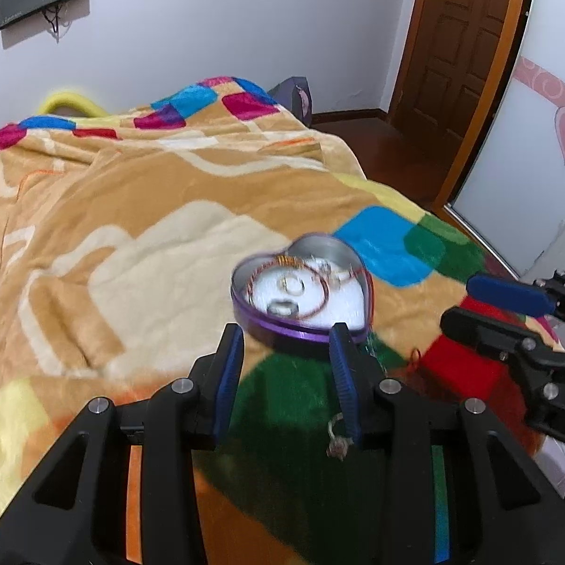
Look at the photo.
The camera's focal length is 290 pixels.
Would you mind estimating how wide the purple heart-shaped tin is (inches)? 4 inches
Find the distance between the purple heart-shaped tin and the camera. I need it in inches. 7 inches
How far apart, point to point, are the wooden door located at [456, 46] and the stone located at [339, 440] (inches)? 78 inches
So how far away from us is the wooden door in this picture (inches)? 45 inches
